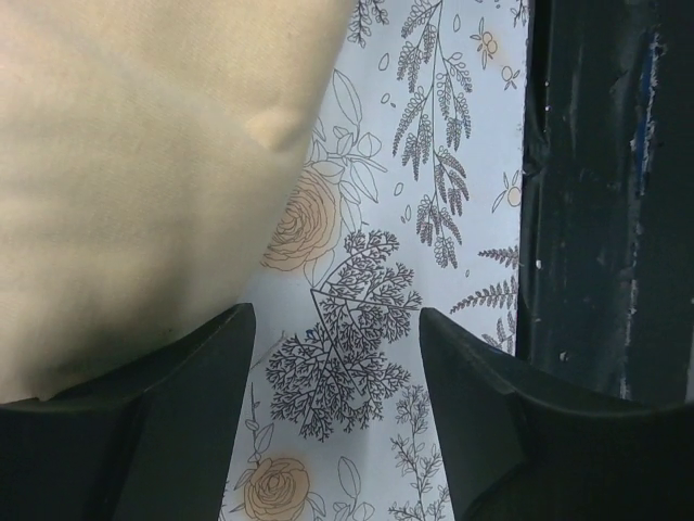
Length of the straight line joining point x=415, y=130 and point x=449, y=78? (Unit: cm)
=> 3 cm
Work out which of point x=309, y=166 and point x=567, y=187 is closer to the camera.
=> Point x=309, y=166
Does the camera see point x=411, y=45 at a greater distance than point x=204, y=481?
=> Yep
